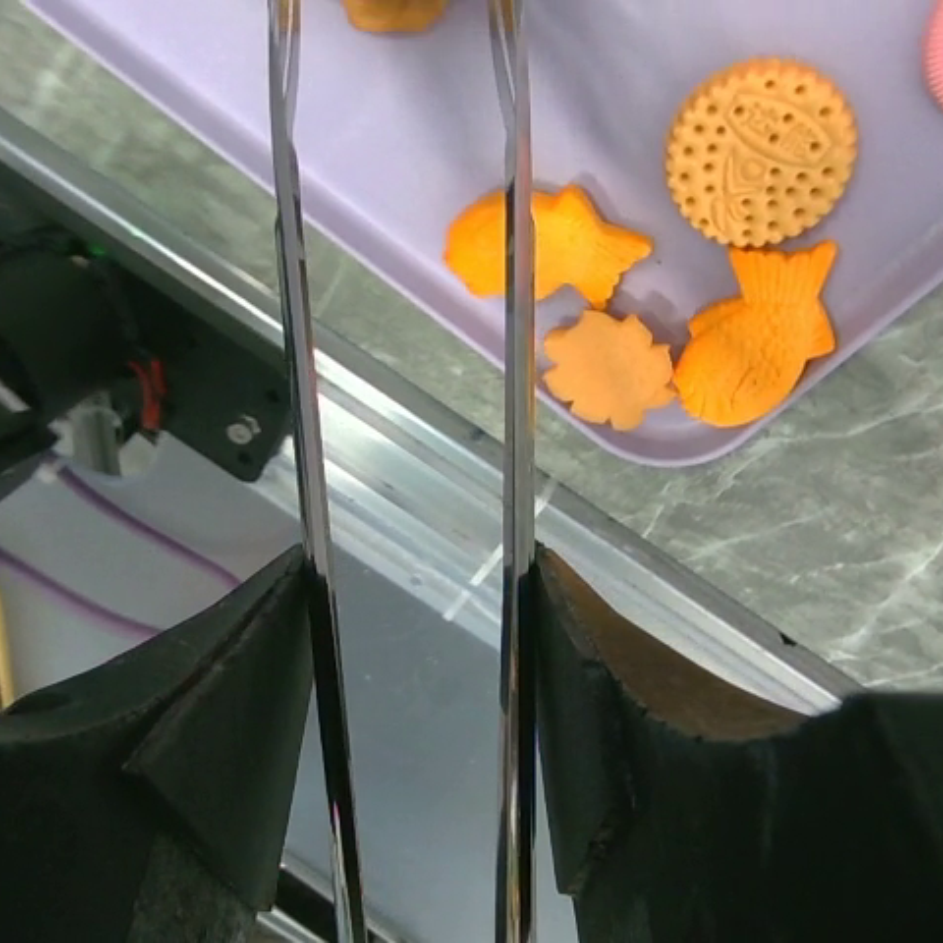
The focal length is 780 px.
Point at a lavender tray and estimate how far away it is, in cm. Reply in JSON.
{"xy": [401, 136], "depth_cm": 24.3}
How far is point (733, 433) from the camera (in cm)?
25.1
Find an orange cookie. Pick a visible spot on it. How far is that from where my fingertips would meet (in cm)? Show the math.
Where the fingertips would meet: at (421, 563), depth ≈ 14.9 cm
Orange cookie: at (763, 138), depth ≈ 20.1 cm
Forward = object depth - fingertip depth = 20.1 - 14.9 = 5.2 cm
Right of the fingertips ≈ 8.8 cm
Down from the fingertips ≈ -10.5 cm
Distance = √(forward² + right² + down²) = √(5.2² + 8.8² + (-10.5)²) = 14.7 cm
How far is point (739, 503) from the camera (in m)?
0.281
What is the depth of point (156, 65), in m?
0.258
